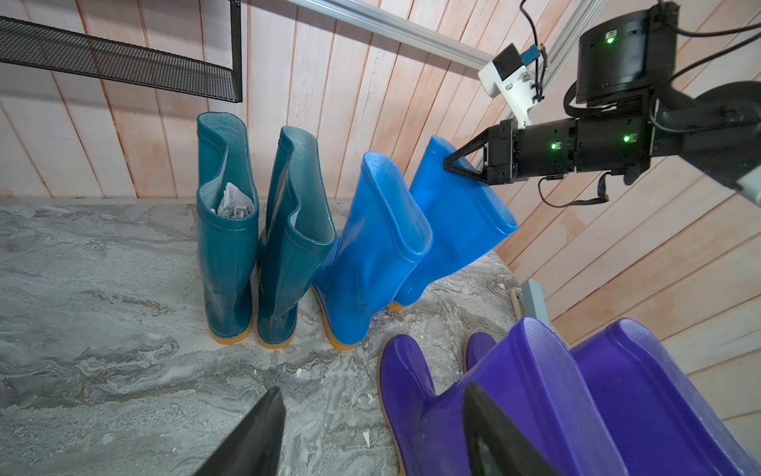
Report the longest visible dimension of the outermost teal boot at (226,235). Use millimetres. About 285 mm
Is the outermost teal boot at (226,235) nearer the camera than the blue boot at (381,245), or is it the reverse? The outermost teal boot
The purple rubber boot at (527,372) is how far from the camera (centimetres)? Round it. About 22 cm
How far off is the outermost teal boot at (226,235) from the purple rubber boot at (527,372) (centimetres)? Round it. About 27 cm
